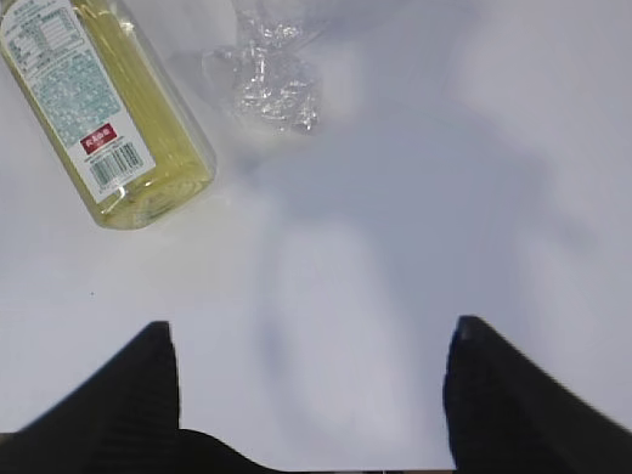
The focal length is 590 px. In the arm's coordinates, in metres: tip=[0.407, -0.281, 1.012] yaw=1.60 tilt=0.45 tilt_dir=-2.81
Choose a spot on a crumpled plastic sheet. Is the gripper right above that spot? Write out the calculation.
Crumpled plastic sheet: at (265, 63)
Going straight down, the gripper lands at: (358, 256)
Offset right in the image ≈ -0.055 m
Offset up in the image ≈ 0.116 m
Image right, in the arm's axes = (cos(yaw), sin(yaw)) = (cos(1.60), sin(1.60)) = (-0.029, 1.000)
Image up, in the arm's axes = (-sin(yaw), cos(yaw)) = (-1.000, -0.029)
Move = offset right · image right + offset up · image up = -0.055 · (-0.029, 1.000) + 0.116 · (-1.000, -0.029) = (-0.114, -0.058) m
New position = tip + move = (0.407, -0.281) + (-0.114, -0.058) = (0.293, -0.339) m
Distance to move = √((-0.114)² + (-0.058)²) = 0.128 m
Lined up (within 0.02 m)? 0.128 ≥ 0.02, so no
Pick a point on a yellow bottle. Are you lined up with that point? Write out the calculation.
Yellow bottle: at (94, 88)
Going straight down, the gripper lands at: (358, 256)
Offset right in the image ≈ -0.132 m
Offset up in the image ≈ 0.091 m
Image right, in the arm's axes = (cos(yaw), sin(yaw)) = (cos(1.60), sin(1.60)) = (-0.029, 1.000)
Image up, in the arm's axes = (-sin(yaw), cos(yaw)) = (-1.000, -0.029)
Move = offset right · image right + offset up · image up = -0.132 · (-0.029, 1.000) + 0.091 · (-1.000, -0.029) = (-0.087, -0.135) m
New position = tip + move = (0.407, -0.281) + (-0.087, -0.135) = (0.320, -0.416) m
Distance to move = √((-0.087)² + (-0.135)²) = 0.161 m
Lined up (within 0.02 m)? 0.161 ≥ 0.02, so no
